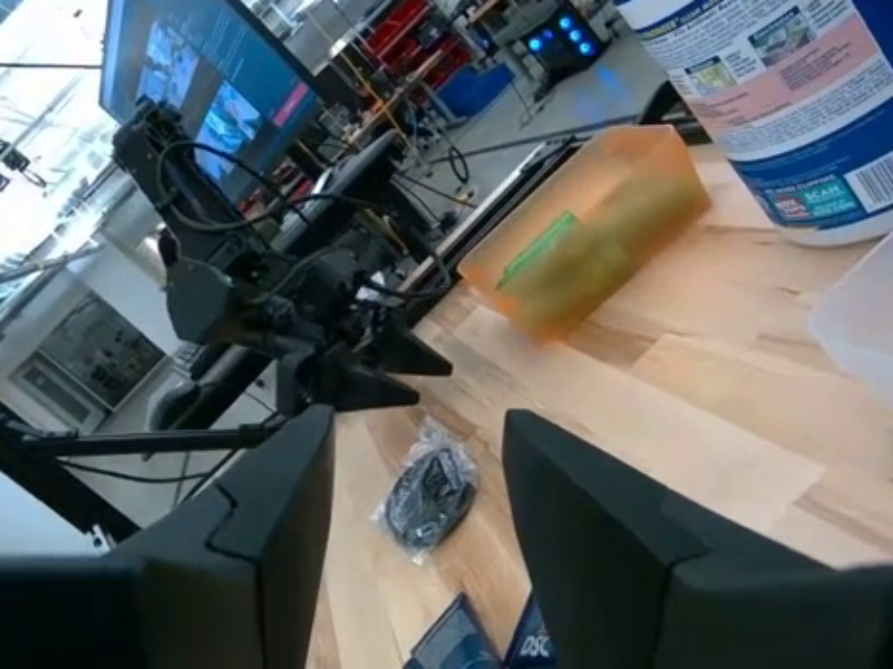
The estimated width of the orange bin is 18 cm.
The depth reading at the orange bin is 46 cm.
